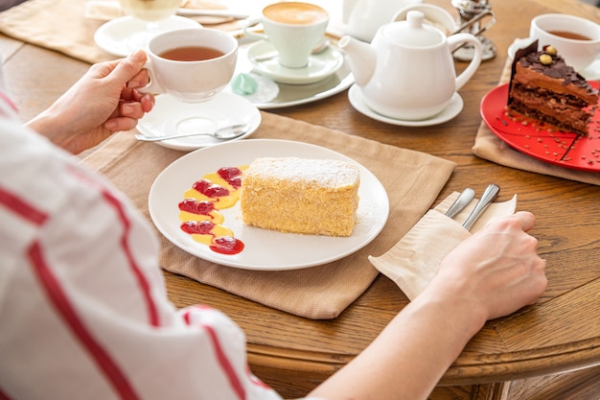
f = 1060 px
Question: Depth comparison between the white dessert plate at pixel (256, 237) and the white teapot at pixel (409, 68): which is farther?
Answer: The white teapot.

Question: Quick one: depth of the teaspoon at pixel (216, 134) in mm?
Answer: 1308 mm.

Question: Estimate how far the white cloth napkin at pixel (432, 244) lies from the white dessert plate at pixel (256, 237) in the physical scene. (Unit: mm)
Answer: 187 mm.

